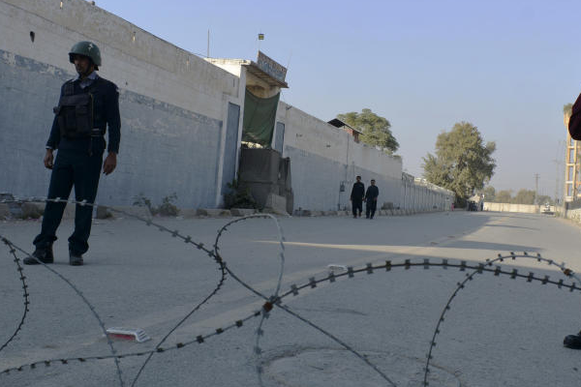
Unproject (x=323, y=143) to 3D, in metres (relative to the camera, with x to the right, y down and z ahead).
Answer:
(1.57, -2.31, 32.03)

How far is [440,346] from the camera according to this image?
397 centimetres

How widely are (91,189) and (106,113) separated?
2.39ft

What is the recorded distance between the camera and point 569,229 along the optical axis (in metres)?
31.4

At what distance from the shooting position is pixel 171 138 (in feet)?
61.6

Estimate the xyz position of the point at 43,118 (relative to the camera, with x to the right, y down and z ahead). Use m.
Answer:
(-4.67, -1.42, 13.54)

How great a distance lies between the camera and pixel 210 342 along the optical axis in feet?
12.4

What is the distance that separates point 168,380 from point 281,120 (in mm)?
23941

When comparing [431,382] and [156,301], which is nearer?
[431,382]

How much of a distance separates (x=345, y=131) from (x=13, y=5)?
24.4 meters

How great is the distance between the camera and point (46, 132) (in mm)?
13760

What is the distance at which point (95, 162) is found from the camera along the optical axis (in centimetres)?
665

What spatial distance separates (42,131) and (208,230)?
3.65 m

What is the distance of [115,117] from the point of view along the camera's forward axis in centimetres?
679

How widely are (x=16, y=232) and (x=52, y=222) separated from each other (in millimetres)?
3881

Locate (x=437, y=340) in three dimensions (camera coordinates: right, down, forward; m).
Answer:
(0.88, 0.89, 4.08)

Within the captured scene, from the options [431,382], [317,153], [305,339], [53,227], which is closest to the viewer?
[431,382]

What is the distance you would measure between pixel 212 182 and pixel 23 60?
845cm

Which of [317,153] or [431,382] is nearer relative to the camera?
[431,382]

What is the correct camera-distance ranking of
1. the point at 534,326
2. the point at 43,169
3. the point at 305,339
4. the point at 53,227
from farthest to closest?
the point at 43,169
the point at 53,227
the point at 534,326
the point at 305,339

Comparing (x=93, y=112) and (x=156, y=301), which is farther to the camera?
(x=93, y=112)

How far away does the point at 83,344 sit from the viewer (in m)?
3.59

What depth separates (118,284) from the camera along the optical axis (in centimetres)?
563
